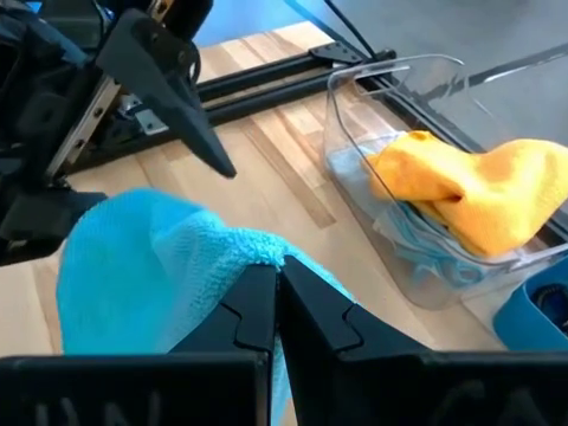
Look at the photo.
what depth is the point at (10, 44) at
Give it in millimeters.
That's 150 millimeters.
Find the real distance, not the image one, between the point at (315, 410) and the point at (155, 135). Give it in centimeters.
Best guess: 44.6 centimeters.
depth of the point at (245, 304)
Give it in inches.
Maybe 2.9 inches.
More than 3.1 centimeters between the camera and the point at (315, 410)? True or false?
true
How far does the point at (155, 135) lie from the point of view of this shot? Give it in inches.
I'd say 18.3 inches.
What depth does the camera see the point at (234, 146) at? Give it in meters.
Estimated at 0.489 meters.
